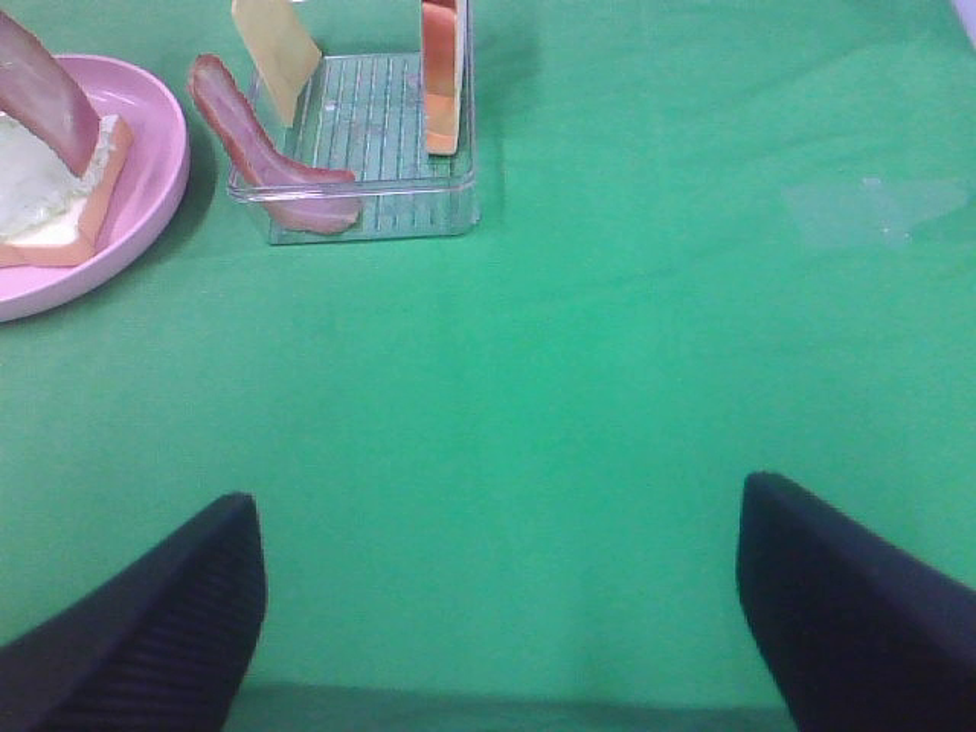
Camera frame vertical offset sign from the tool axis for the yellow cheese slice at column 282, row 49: up
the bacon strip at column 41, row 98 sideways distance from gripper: 22 centimeters to the left
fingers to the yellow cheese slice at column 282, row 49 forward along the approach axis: 41 centimeters
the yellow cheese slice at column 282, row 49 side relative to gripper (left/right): left
